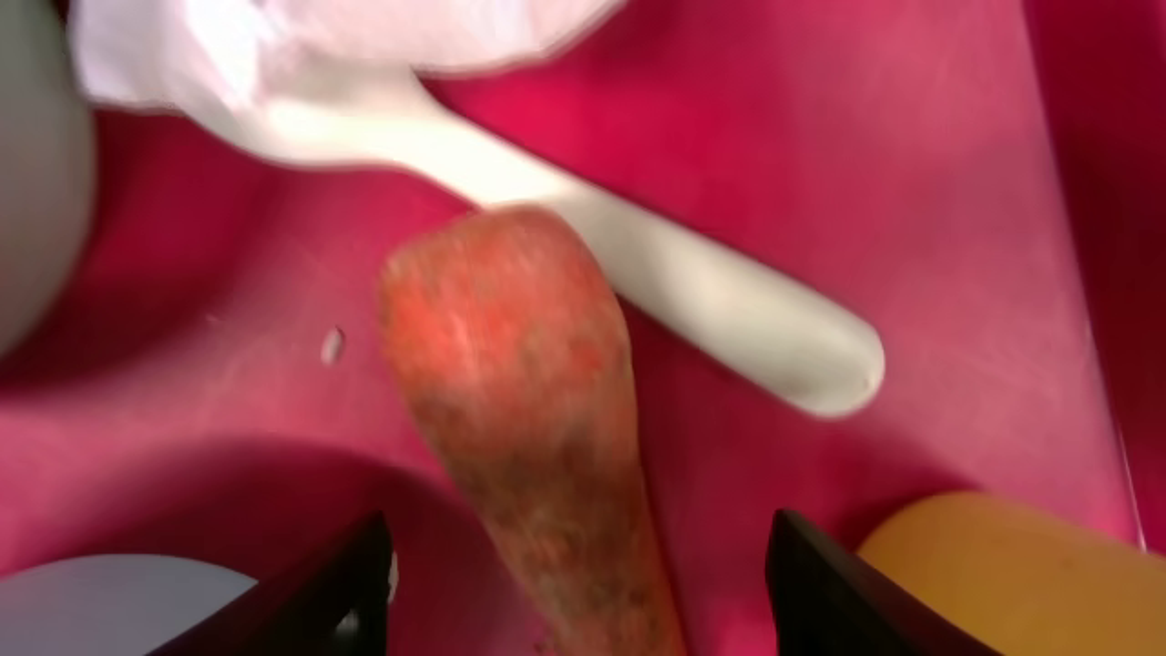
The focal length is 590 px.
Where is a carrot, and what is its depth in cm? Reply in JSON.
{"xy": [507, 348], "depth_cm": 8.3}
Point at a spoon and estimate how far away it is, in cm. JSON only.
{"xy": [354, 117], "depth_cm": 9.9}
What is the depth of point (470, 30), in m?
0.080
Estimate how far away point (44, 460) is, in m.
0.114
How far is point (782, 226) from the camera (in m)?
0.122
